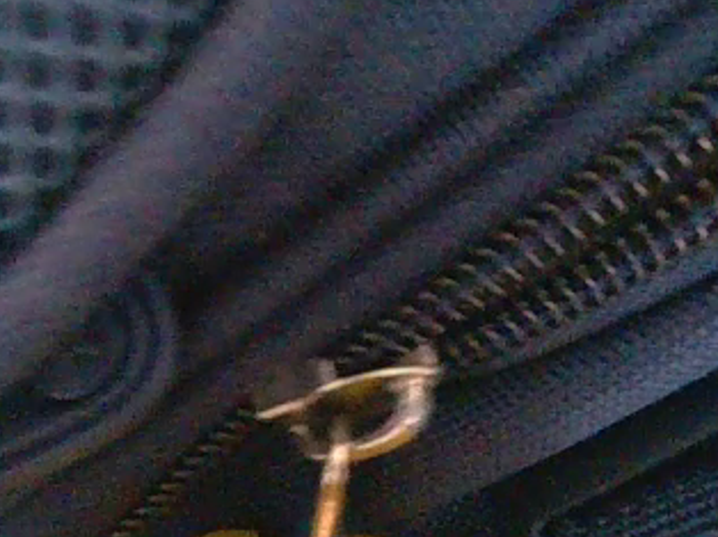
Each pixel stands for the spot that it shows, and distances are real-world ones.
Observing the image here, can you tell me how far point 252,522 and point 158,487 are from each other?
0.037ft

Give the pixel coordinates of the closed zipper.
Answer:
(657, 188)

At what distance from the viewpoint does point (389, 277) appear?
0.247ft

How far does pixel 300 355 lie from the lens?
7.7 cm

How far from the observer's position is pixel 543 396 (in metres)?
0.084

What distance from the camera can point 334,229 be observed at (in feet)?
0.240

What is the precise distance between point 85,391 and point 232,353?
0.013m

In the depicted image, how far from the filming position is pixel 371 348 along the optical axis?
7.8 centimetres

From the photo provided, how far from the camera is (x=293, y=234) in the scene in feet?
0.239

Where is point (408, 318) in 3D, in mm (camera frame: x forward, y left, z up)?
(77, -4, -4)

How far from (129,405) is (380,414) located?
22 millimetres

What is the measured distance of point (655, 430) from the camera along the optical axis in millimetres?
87

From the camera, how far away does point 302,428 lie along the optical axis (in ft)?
0.258

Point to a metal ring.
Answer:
[357,403]

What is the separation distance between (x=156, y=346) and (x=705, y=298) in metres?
0.048

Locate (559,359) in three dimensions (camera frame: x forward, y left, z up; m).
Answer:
(0.083, -0.018, -0.008)
